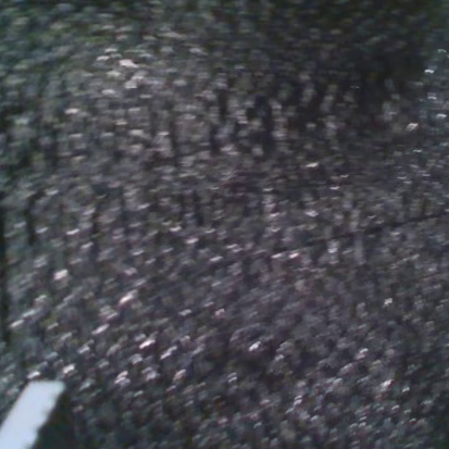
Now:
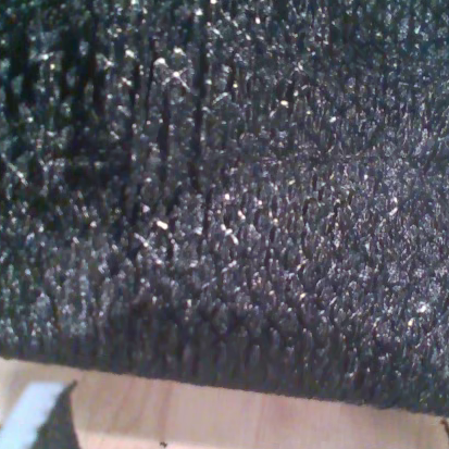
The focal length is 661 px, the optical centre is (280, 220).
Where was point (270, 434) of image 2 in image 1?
out of view
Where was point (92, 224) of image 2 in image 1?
out of view
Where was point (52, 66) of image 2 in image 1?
out of view
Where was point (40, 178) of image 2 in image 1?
out of view
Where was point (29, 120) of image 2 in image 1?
out of view
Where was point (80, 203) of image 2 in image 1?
out of view
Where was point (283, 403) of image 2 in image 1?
out of view
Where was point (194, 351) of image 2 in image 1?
out of view
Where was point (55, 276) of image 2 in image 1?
out of view
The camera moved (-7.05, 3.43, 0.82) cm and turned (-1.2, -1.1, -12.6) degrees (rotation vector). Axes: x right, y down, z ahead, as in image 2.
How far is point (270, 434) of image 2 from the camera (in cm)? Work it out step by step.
Same point in image 1: out of view, so can't triangulate
Depth by eye ≈ 32.4 cm
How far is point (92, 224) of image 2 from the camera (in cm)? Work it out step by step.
Same point in image 1: out of view, so can't triangulate
Depth by eye ≈ 23.7 cm
